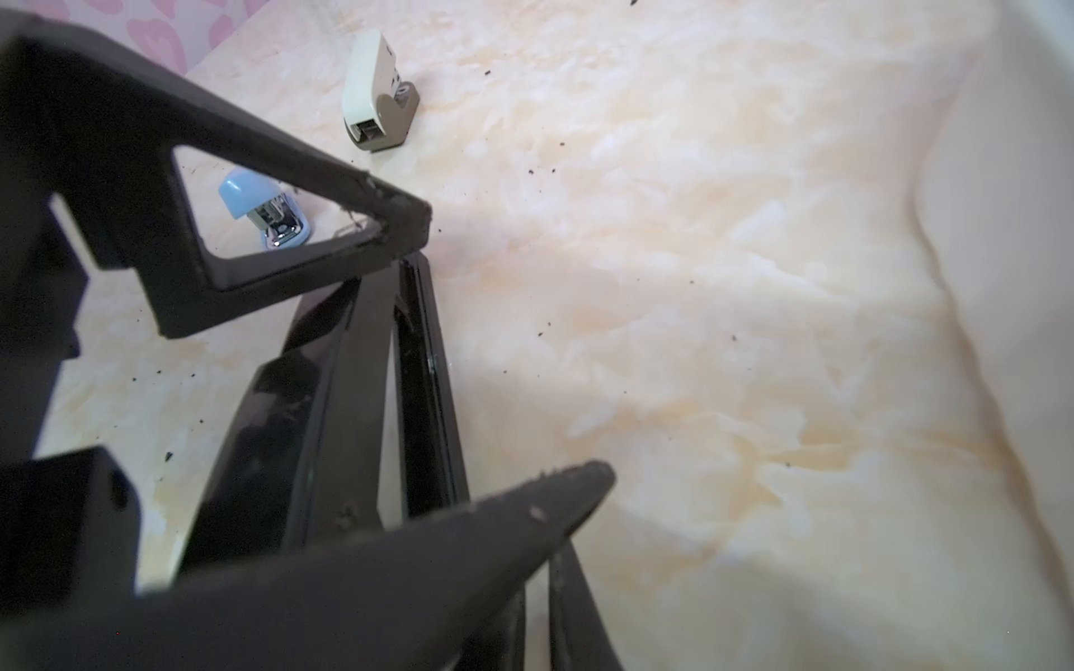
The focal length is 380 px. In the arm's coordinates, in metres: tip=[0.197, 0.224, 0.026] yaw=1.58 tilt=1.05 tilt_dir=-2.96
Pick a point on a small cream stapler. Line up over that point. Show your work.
Small cream stapler: at (382, 99)
Spot straight below the gripper: (550, 555)
Gap right in the picture ≈ -0.090 m
Gap up in the picture ≈ 0.229 m
Picture right, in the arm's axes = (cos(yaw), sin(yaw)) = (cos(1.58), sin(1.58)) = (-0.009, 1.000)
Picture up, in the arm's axes = (-sin(yaw), cos(yaw)) = (-1.000, -0.009)
Move = gap right × picture right + gap up × picture up = -0.090 × (-0.009, 1.000) + 0.229 × (-1.000, -0.009) = (-0.228, -0.092) m
Target = tip + move = (0.197, 0.224) + (-0.228, -0.092) = (-0.031, 0.132) m
Length of the move = √((-0.228)² + (-0.092)²) = 0.246 m
Lined up before the move (within 0.02 m)? 0.246 ≥ 0.02, so no
